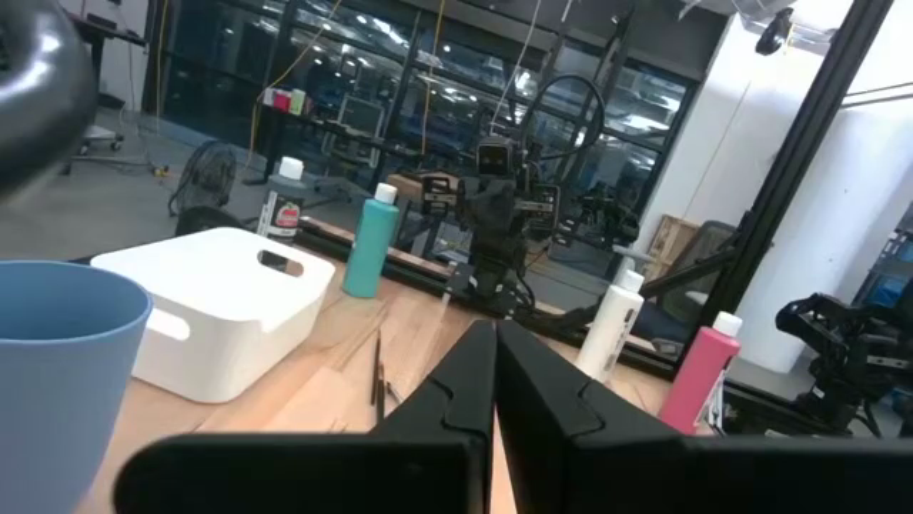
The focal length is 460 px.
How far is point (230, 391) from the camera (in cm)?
36.2
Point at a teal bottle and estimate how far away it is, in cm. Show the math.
Location: (378, 213)
Edges: (357, 296), (388, 184)
Size in the image = √((388 − 357)² + (296 − 184)²) = 116 px
Physical size ≈ 16.6 cm
Distance = focal length × physical size / size in the image = 460 × 16.6 / 116 = 65.8 cm
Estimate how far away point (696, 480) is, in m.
0.036
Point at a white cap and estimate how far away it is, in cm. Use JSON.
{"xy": [728, 323], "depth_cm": 58.2}
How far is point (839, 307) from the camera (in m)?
0.701
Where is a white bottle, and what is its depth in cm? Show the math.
Location: (622, 301)
Edges: (595, 317), (628, 332)
Size in the image = √((628 − 595)² + (332 − 317)²) = 36 px
Physical size ≈ 5.1 cm
Distance = focal length × physical size / size in the image = 460 × 5.1 / 36 = 65.2 cm
